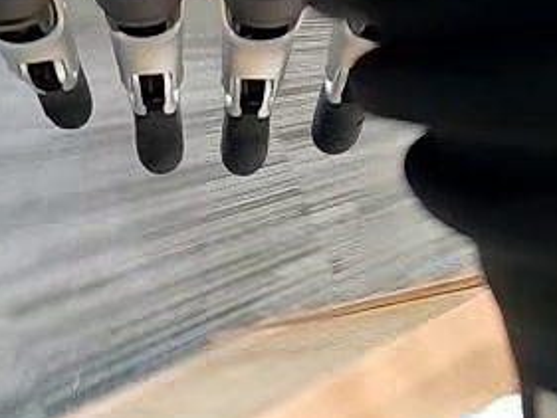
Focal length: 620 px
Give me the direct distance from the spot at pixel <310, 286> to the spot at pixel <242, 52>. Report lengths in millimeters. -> About 692 millimeters.
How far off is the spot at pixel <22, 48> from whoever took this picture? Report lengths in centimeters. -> About 14.2 centimeters.
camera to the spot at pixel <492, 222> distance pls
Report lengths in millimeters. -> About 67 millimeters.
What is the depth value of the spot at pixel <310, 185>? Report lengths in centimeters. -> About 86.7 centimeters.
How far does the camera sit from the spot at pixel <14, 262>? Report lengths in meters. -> About 0.570 meters.
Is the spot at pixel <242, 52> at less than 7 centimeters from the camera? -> Nope.
